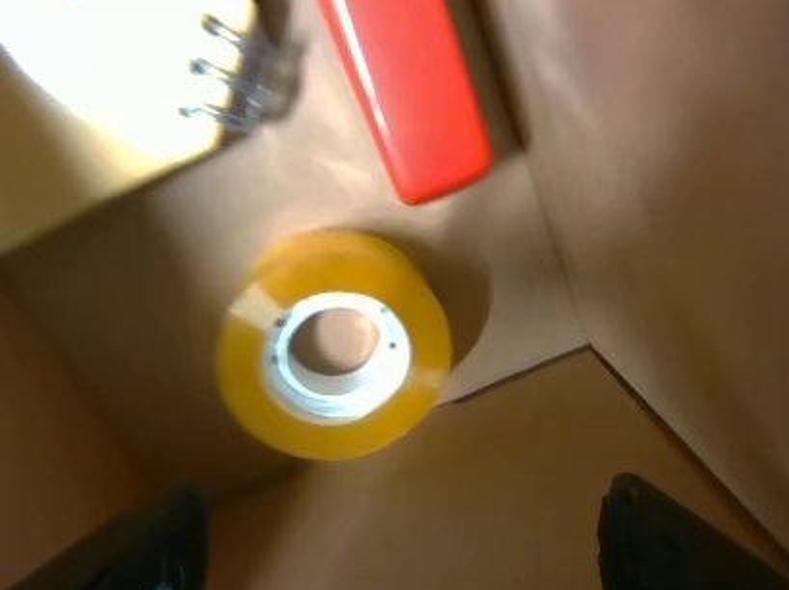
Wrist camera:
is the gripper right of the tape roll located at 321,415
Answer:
Yes
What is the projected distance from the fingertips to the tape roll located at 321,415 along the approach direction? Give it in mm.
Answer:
Roughly 59 mm
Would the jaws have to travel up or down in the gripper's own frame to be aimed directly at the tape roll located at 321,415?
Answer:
Down
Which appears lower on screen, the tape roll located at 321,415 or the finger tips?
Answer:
The finger tips
